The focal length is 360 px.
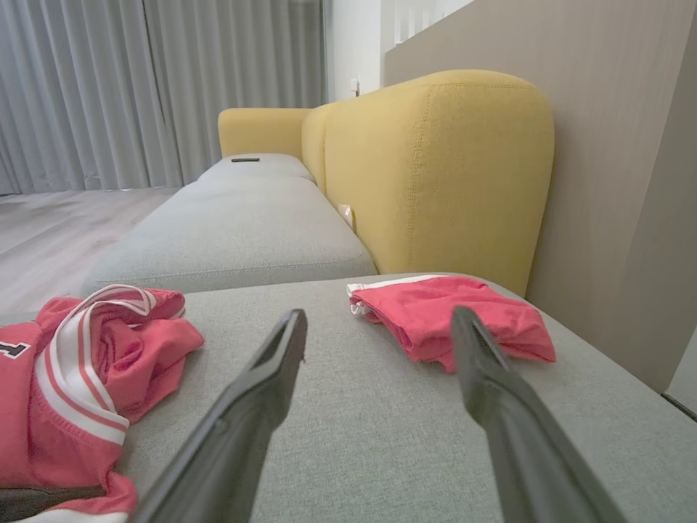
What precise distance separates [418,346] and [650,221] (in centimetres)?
49.0

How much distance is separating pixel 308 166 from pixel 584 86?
174.2cm

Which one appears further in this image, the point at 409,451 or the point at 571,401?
the point at 571,401

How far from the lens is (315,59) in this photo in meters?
3.52

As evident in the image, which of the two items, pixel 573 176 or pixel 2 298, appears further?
pixel 2 298

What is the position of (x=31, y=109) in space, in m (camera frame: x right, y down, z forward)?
(-2.709, -1.300, 3.226)

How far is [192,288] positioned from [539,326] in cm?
57.2

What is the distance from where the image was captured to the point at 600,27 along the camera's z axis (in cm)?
57.1

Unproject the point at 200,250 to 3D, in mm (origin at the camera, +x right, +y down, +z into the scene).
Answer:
(-284, -19, 710)

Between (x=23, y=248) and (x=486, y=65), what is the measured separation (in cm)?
228.4

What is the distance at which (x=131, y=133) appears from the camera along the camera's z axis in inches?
134.25

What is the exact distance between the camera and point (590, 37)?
0.59 m

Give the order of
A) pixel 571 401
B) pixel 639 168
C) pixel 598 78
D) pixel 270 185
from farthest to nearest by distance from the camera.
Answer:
pixel 270 185 > pixel 598 78 > pixel 639 168 > pixel 571 401

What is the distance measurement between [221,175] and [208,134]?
2250 millimetres

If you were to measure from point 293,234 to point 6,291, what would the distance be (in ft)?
4.43

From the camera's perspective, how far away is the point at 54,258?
1748 mm

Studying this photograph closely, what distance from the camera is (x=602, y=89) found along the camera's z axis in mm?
576

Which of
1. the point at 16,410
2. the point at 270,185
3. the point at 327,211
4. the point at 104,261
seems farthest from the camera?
the point at 270,185

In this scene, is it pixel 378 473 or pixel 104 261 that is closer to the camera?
pixel 378 473

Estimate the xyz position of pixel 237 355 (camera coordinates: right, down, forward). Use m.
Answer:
(-0.102, 0.087, 0.330)

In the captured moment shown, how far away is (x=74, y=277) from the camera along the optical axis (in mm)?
1525

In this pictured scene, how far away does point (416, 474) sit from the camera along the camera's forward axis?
22.1cm

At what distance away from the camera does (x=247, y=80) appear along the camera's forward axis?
3477mm
